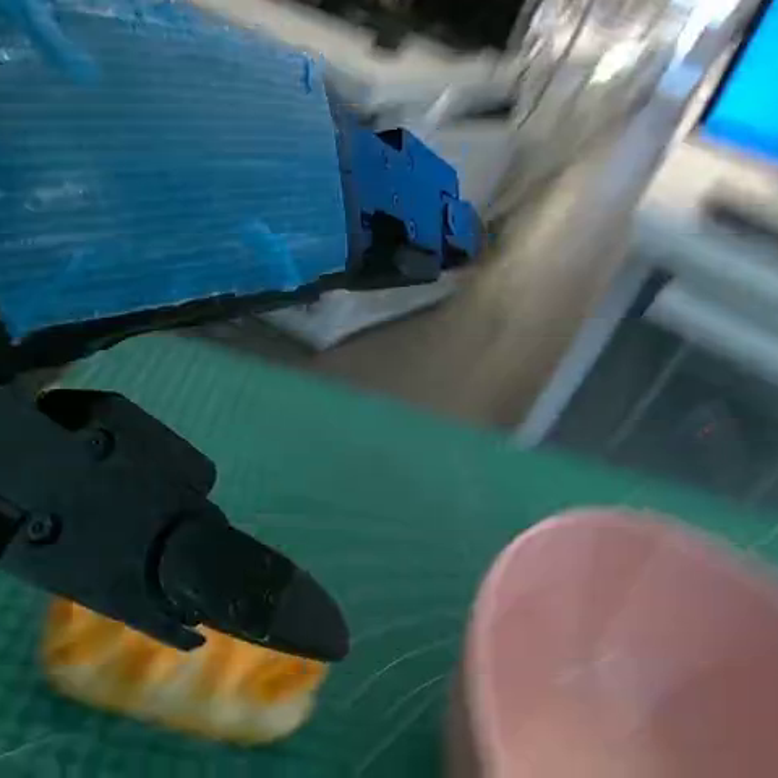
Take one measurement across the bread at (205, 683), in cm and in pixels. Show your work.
Physical size ≈ 10.9 cm
Endpoints: (43, 639), (310, 712)
Apparent size = √((310 − 43)² + (712 − 639)²) = 277 px
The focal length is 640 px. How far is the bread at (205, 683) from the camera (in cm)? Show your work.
Distance = focal length × physical size ÷ apparent size = 640 × 10.9 ÷ 277 = 25.2 cm
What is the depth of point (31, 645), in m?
0.26
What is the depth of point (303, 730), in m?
0.27
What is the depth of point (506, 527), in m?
0.41
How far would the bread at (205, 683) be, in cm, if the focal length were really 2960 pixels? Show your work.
Distance = focal length × physical size ÷ apparent size = 2960 × 10.9 ÷ 277 = 116.5 cm
